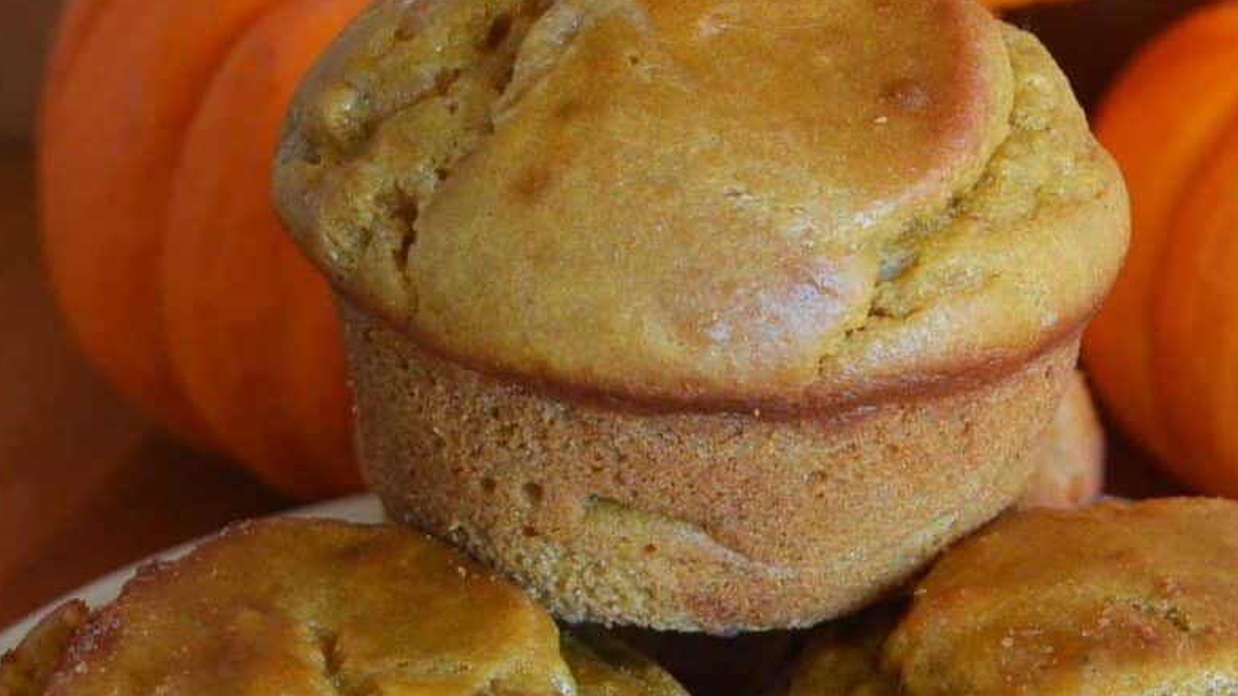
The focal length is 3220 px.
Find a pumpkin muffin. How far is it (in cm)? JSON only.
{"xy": [696, 253], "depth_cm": 26.3}
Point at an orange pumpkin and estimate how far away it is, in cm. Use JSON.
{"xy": [214, 130], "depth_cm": 36.7}
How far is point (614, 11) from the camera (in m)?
0.276
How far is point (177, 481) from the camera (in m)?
0.400
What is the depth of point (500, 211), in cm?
26.8
